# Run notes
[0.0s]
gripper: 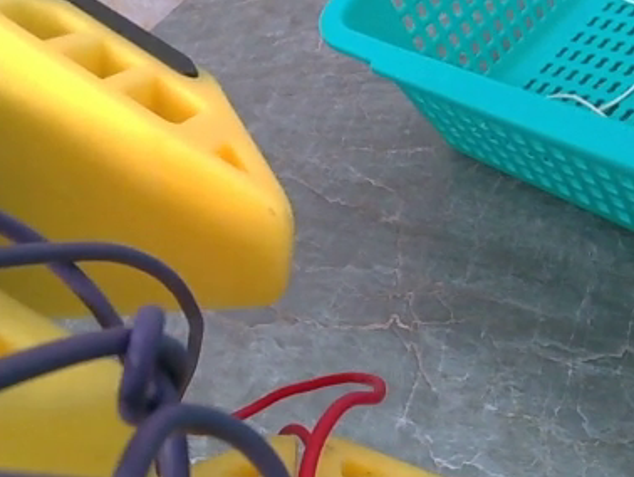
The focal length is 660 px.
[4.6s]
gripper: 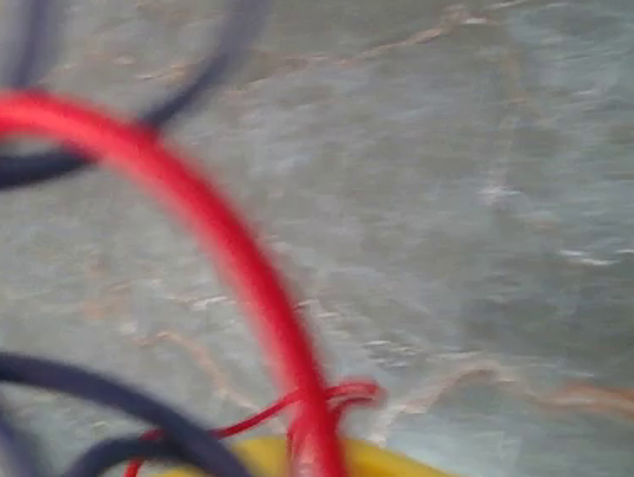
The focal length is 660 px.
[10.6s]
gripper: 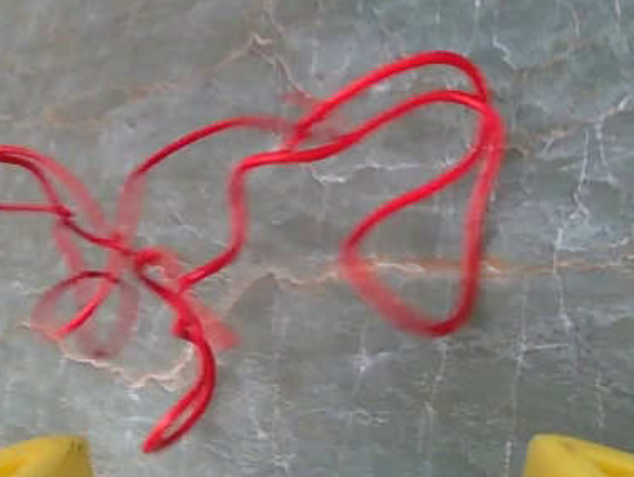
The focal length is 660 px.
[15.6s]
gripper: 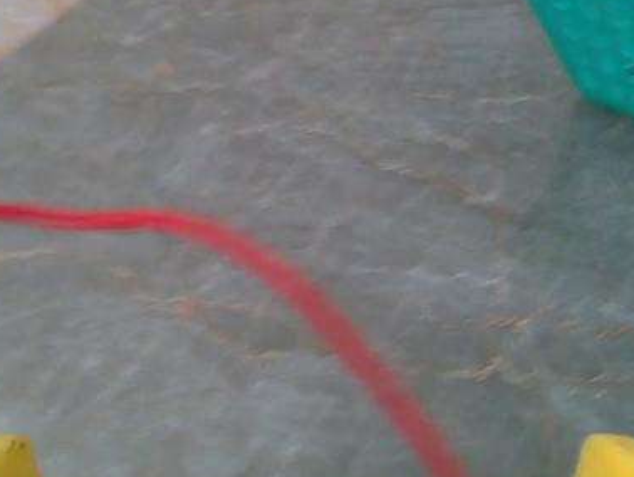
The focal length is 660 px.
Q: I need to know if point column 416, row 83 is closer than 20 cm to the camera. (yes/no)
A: no
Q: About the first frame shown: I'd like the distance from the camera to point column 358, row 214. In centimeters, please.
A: The depth is 38.5 cm.
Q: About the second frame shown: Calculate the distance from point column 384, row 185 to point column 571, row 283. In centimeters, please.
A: My estimate is 5.8 cm.
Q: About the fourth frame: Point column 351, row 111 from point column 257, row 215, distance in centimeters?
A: Around 6.6 cm.
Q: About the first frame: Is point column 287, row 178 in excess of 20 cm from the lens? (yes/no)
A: yes
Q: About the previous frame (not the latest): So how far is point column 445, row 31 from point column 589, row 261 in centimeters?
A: 8.3 cm or so.
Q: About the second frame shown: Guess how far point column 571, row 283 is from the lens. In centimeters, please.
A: 14.5 cm or so.
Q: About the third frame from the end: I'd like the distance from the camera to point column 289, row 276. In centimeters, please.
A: 19.9 cm, roughly.
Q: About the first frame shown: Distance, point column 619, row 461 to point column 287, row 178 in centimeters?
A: Somewhere around 25.4 cm.
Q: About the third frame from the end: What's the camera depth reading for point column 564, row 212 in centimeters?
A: I'd say 15.0 cm.
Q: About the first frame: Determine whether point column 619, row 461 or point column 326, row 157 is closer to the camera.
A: point column 619, row 461
